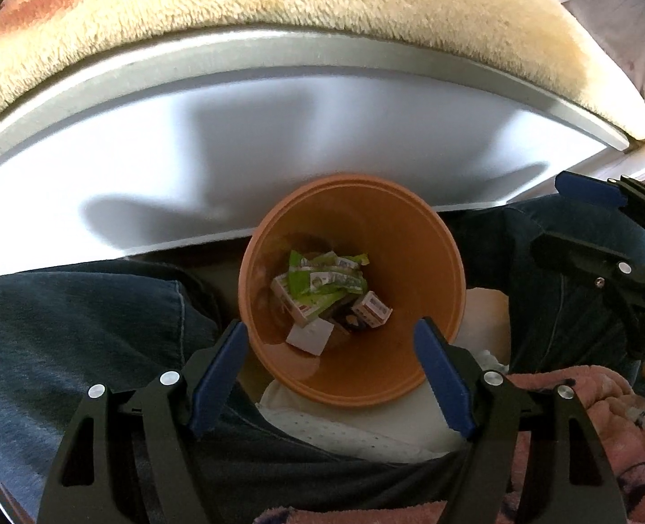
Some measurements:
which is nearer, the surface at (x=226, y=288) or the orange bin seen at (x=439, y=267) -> I'd say the orange bin seen at (x=439, y=267).
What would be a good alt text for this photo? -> A gripper held over an orange bin with a few small packages inside, between someone's legs in dark jeans.
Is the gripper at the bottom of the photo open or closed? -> The gripper is open.
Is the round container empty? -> No, it has items in it.
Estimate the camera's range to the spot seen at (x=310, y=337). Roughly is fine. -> Around 17 inches.
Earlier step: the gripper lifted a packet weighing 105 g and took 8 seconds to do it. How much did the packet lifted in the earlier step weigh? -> The packet weighed 105 g.
